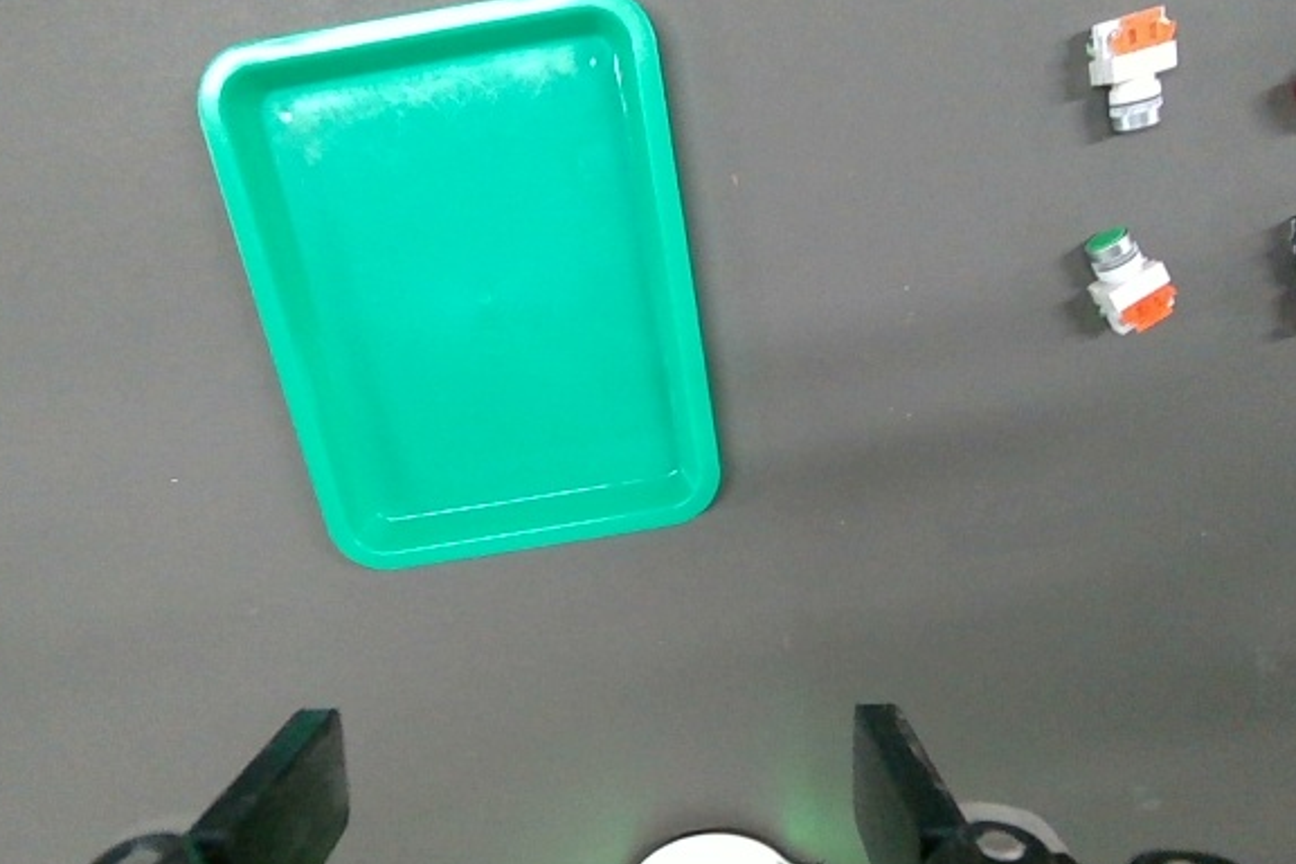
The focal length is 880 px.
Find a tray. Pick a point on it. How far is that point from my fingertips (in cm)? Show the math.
Where the fingertips would meet: at (602, 764), depth ≈ 16.4 cm
Tray: at (448, 178), depth ≈ 53.5 cm
Forward = object depth - fingertip depth = 53.5 - 16.4 = 37.1 cm
Right of the fingertips ≈ -11.8 cm
Down from the fingertips ≈ -22.0 cm
Total distance = √(forward² + right² + down²) = √(37.1² + (-11.8)² + (-22.0)²) = 44.7 cm
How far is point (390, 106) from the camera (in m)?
0.521
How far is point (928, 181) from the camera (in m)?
0.544
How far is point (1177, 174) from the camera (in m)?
0.547
